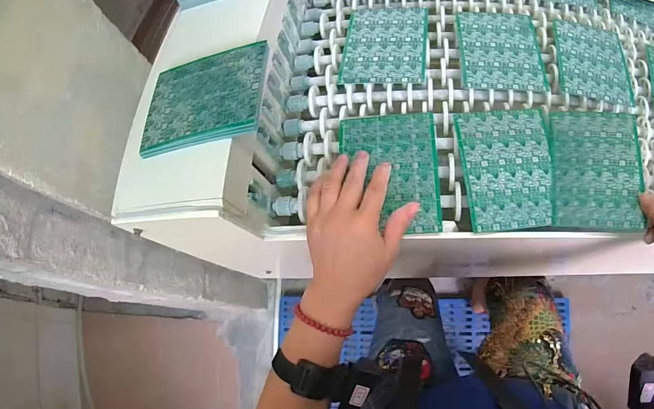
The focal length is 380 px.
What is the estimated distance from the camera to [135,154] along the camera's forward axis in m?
0.375

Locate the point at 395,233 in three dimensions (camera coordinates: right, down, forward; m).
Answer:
(0.065, 0.027, 0.356)

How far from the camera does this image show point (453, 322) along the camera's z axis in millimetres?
1173

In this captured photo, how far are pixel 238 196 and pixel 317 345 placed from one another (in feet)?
0.531

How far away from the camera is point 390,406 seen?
1.394 ft

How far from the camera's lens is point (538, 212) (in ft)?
1.136

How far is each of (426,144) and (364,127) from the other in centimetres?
7.2

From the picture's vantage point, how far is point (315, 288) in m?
0.360

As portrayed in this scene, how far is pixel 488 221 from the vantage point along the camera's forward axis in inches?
14.03

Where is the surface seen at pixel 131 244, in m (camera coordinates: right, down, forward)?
(-0.411, 0.064, 0.719)

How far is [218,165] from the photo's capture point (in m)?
0.344

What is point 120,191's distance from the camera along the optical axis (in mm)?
372

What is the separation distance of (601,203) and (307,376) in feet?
1.143

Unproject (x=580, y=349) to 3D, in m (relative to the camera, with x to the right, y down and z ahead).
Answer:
(0.739, 0.416, 0.882)

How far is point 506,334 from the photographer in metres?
0.560
